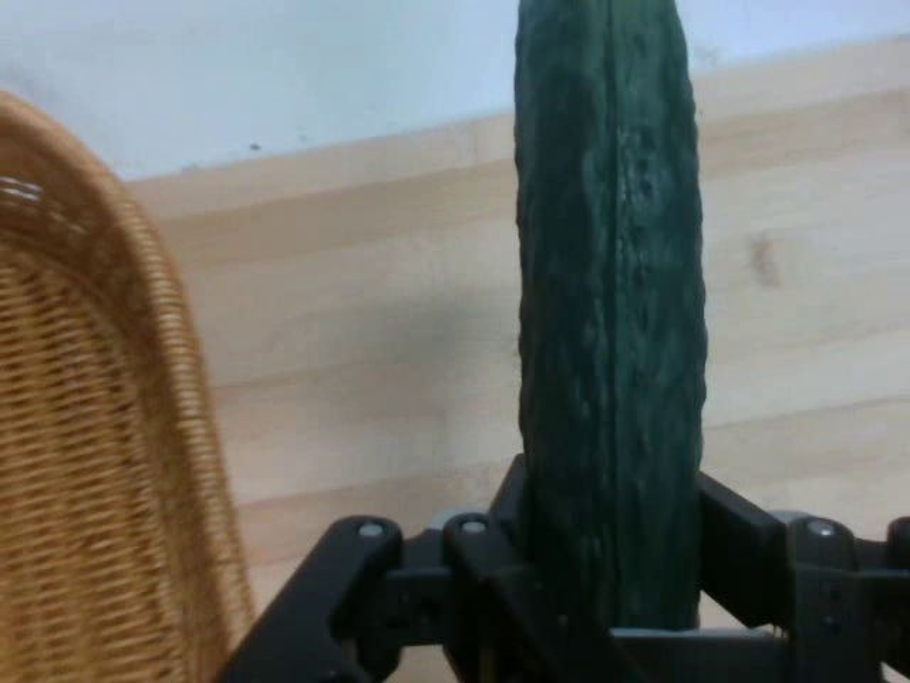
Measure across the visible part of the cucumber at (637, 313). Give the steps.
Actual span ~ 3.0 cm
Edges: (520, 315), (702, 312)
Span in the image = sqrt((702 - 520)**2 + (315 - 312)**2) = 182 px
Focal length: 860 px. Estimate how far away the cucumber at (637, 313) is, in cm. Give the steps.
Distance from the camera = focal length * actual span / span in the image = 860 * 3.0 / 182 = 14.2 cm
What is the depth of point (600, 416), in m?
0.136
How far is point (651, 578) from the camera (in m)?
0.136
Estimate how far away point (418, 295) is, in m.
0.341
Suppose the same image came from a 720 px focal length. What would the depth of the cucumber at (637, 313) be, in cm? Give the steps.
Distance from the camera = focal length * actual span / span in the image = 720 * 3.0 / 182 = 11.9 cm
